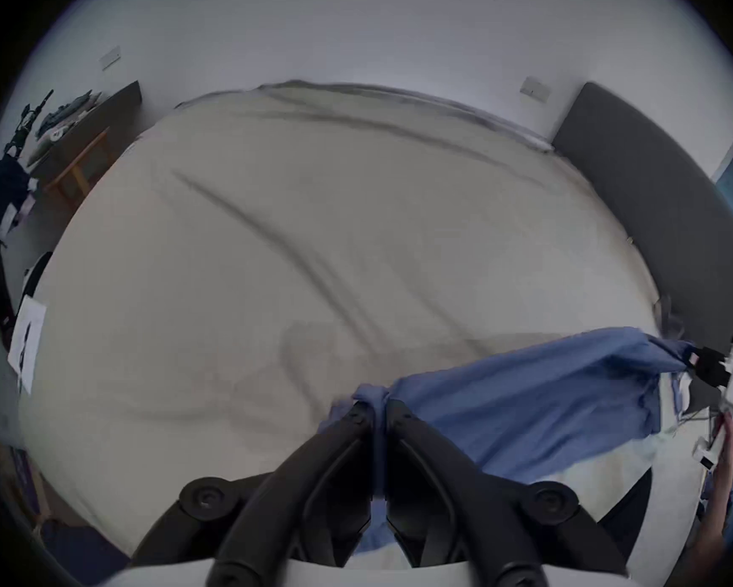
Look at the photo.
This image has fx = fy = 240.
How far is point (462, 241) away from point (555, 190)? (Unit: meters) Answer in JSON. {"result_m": 0.538}
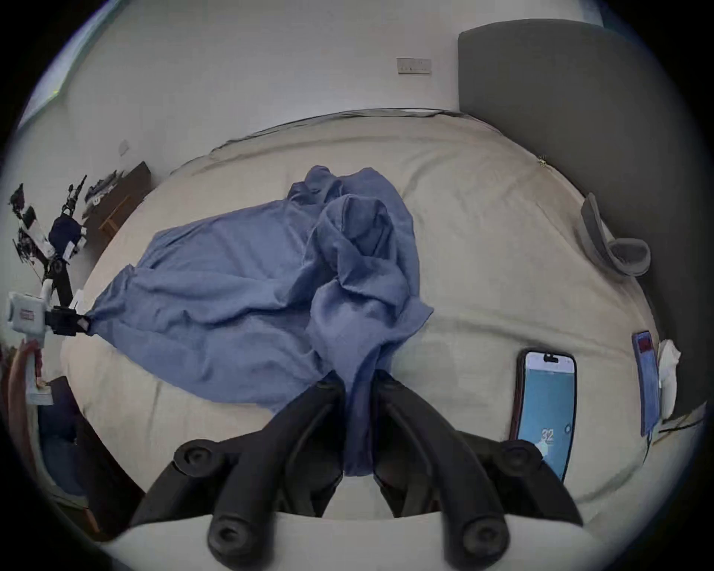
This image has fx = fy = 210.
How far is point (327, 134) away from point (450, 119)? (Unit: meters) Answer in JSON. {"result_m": 0.543}
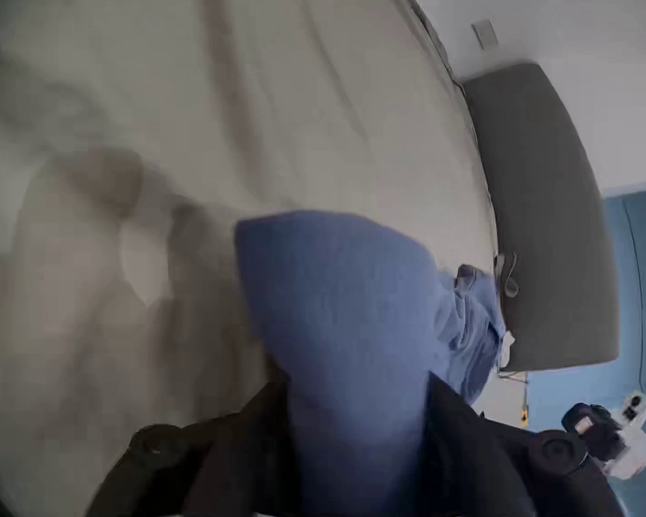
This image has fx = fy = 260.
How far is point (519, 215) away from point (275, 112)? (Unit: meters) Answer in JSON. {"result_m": 1.073}
